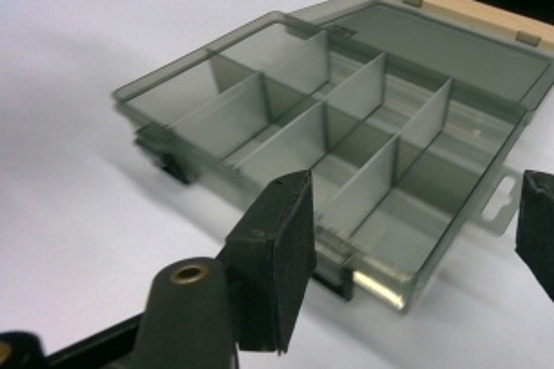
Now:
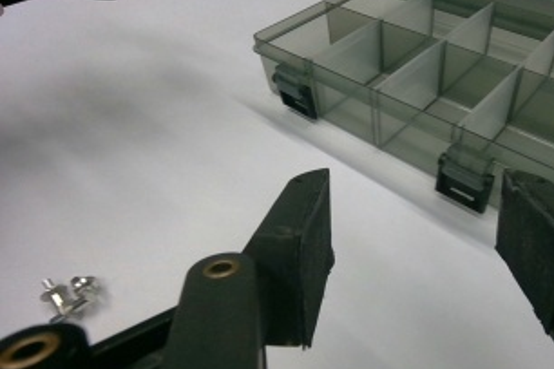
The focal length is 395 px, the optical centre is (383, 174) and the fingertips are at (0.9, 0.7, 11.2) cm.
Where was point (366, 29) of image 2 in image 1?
[245, 84]
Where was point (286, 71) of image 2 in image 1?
[148, 136]
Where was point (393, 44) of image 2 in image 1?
[277, 98]
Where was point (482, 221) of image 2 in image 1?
[350, 307]
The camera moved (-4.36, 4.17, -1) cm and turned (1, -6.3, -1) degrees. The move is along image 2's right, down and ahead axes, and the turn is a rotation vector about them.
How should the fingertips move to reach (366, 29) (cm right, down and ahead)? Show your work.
Same point in image 1: (245, 84)
Lens distortion: small
With the camera's turn undone = (245, 84) rotated by (-1, 6.3, 1) degrees = (294, 92)
Disparity in x = 294 - 366 = -72 px
Pixels from centre = 294 - 383 = -89 px
Depth = (focal length · move right - pixels from centre · move ahead) / disparity = (395 · (-4.36) - (-89) · (-1)) / (-72) = (-1722.2 - 89) / (-72) = -1811.2 / (-72) = 25.2 cm
Right of the camera = (x - centre x) · depth / focal length = (366 - 383) · 25.2 / 395 = -1.1 cm
Down from the camera = (y - centre y) · depth / focal length = (29 - 174) · 25.2 / 395 = -9.3 cm
Offset = (right, down, depth) - fingertips = (-1.1, -9.3, 25.2) - (0.9, 0.7, 11.2) = (-2.0, -10.0, 14.0) cm
If I closed now, would that point be between the fingertips? no
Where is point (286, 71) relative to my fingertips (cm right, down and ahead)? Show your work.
Same point in image 1: (148, 136)
Lens distortion: small
With the camera's turn undone = (148, 136) rotated by (-1, 6.3, 1) degrees = (204, 141)
Disparity in x = 204 - 286 = -82 px
Pixels from centre = 204 - 383 = -179 px
Depth = (focal length · move right - pixels from centre · move ahead) / disparity = (395 · (-4.36) - (-179) · (-1)) / (-82) = (-1722.2 - 179) / (-82) = -1901.2 / (-82) = 23.2 cm
Right of the camera = (x - centre x) · depth / focal length = (286 - 383) · 23.2 / 395 = -5.7 cm
Down from the camera = (y - centre y) · depth / focal length = (71 - 174) · 23.2 / 395 = -6.0 cm
Offset = (right, down, depth) - fingertips = (-5.7, -6.0, 23.2) - (0.9, 0.7, 11.2) = (-6.6, -6.7, 12.0) cm
If I closed now, would that point be between the fingertips? no
